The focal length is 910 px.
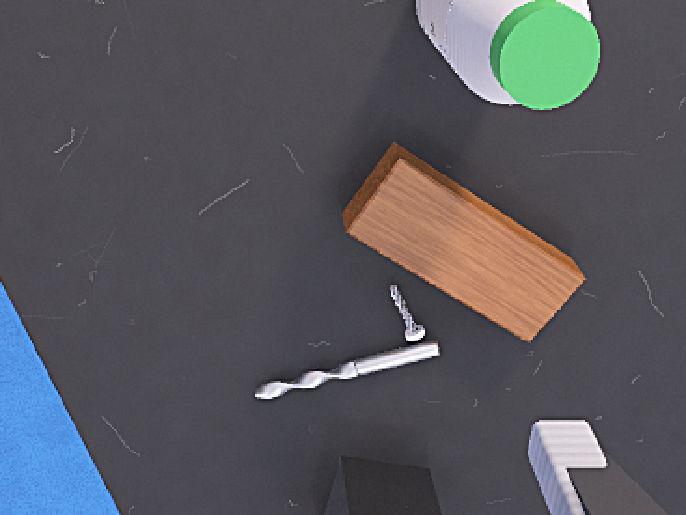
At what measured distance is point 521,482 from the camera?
49.0 centimetres

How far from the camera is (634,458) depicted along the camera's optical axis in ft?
1.605

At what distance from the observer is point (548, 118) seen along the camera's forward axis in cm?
40.5

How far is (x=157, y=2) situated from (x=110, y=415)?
0.204m

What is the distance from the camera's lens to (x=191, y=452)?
1.524ft

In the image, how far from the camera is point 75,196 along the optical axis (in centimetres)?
40.1

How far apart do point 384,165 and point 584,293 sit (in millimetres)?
123

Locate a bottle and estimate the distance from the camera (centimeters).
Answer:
(507,23), 28.1 centimeters

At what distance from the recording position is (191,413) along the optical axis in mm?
454

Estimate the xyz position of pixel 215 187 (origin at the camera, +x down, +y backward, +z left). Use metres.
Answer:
(-0.031, -0.405, 0.057)

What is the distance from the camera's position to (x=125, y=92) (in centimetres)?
38.4

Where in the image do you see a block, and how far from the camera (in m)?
[461,243], 0.401 m

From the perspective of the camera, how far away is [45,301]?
42.1 centimetres

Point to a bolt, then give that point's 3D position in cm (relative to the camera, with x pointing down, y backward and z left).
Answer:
(412, 327), at (3.4, -43.6, -3.3)

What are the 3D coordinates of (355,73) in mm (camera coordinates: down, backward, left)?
(-77, -389, -5)
